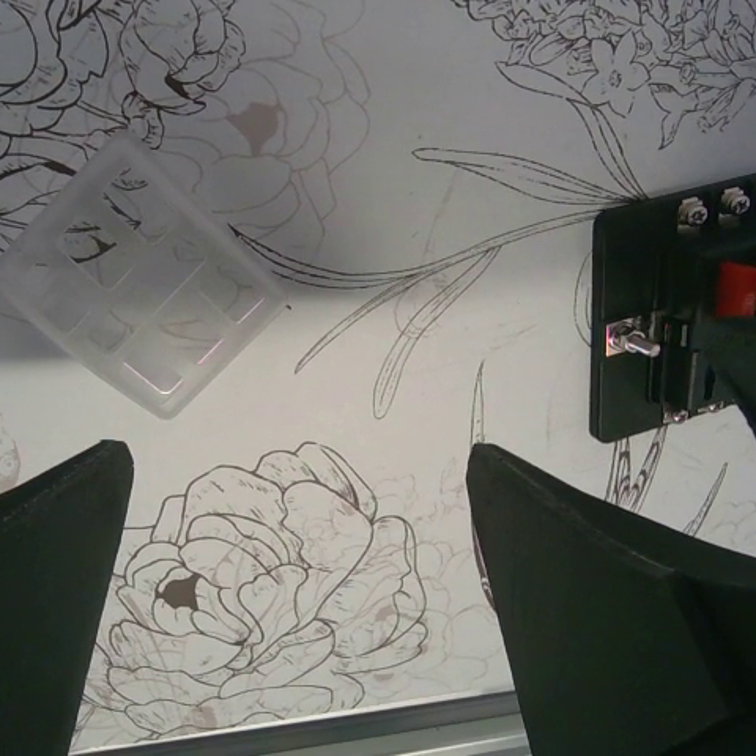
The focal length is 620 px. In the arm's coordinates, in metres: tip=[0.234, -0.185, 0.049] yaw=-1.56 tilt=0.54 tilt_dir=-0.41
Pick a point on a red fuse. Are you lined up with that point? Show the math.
Red fuse: pixel (739, 279)
Going straight down, the gripper lands at: (249, 383)
Error right in the image ≈ 0.145 m
Error up in the image ≈ 0.030 m
Image right, in the arm's axes = (cos(yaw), sin(yaw)) = (cos(-1.56), sin(-1.56)) = (0.011, -1.000)
Image up, in the arm's axes = (-sin(yaw), cos(yaw)) = (1.000, 0.011)
Move = error right * image right + error up * image up = 0.145 * (0.011, -1.000) + 0.030 * (1.000, 0.011) = (0.032, -0.145) m
Goal = tip + move = (0.234, -0.185) + (0.032, -0.145) = (0.266, -0.330) m
Length of the move = sqrt(0.032^2 + (-0.145)^2) = 0.148 m
Lined up (within 0.02 m)? 0.148 >= 0.02, so no
